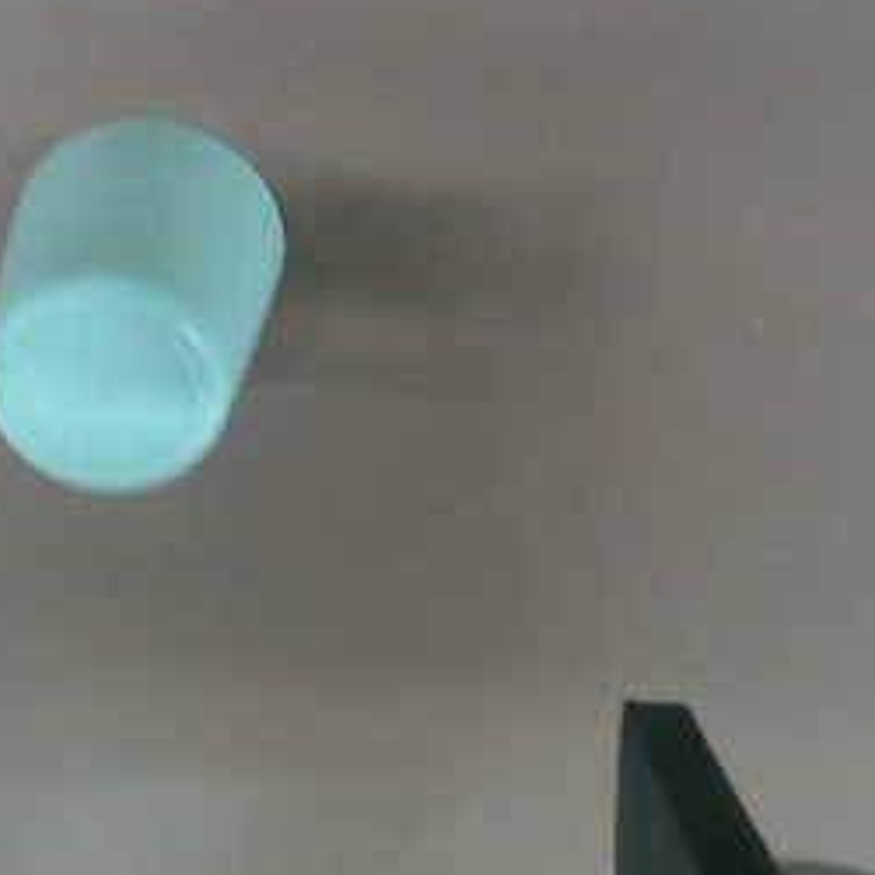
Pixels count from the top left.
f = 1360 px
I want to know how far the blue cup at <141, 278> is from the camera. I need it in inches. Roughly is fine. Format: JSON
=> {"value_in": 12}
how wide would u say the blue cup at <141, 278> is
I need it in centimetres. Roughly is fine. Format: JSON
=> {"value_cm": 6}
